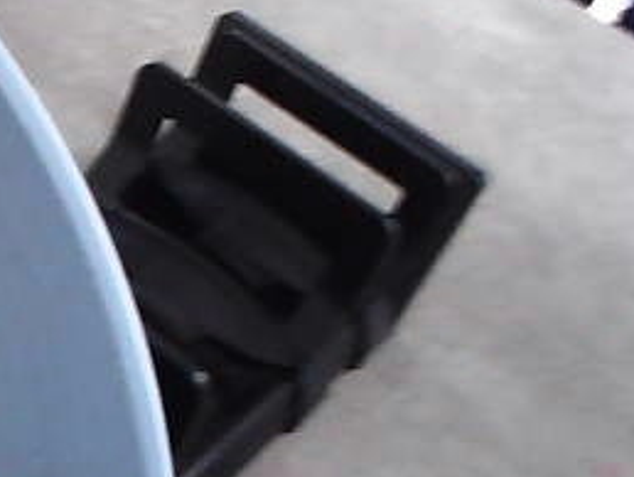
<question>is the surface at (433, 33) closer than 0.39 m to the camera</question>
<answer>nope</answer>
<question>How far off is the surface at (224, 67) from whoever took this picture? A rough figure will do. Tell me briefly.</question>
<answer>The depth of the surface at (224, 67) is 0.43 m.</answer>
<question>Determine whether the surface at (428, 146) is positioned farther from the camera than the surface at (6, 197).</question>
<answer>yep</answer>
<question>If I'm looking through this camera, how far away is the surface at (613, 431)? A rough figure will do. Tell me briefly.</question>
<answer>The surface at (613, 431) has a depth from the camera of 0.46 m.</answer>
